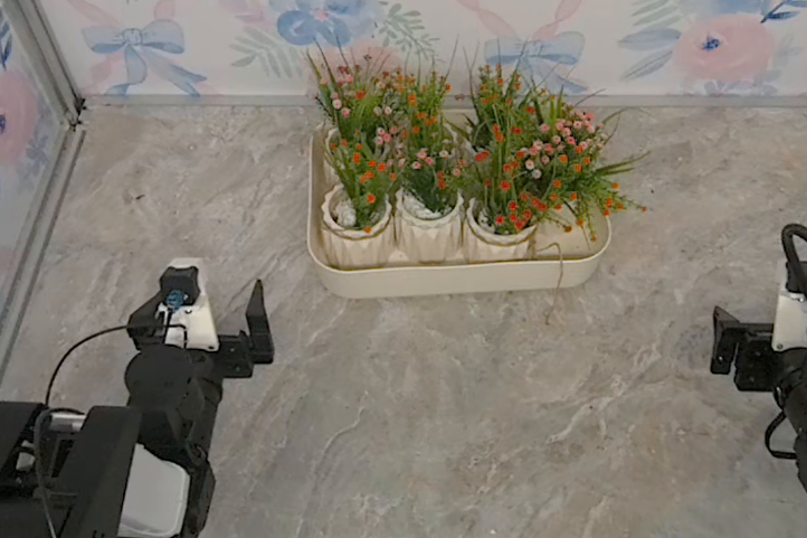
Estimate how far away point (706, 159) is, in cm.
117.3
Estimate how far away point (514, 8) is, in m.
1.15
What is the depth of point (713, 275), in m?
1.05
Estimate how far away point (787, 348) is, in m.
0.83
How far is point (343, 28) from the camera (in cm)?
117.9
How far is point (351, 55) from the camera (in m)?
1.21
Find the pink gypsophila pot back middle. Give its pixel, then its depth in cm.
(432, 198), 101.7 cm
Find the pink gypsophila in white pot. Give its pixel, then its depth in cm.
(355, 98), 100.1 cm
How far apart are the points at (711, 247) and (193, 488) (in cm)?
70.1
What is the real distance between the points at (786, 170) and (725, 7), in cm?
24.1
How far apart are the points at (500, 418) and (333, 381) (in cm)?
19.4
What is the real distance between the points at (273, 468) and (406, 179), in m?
0.36
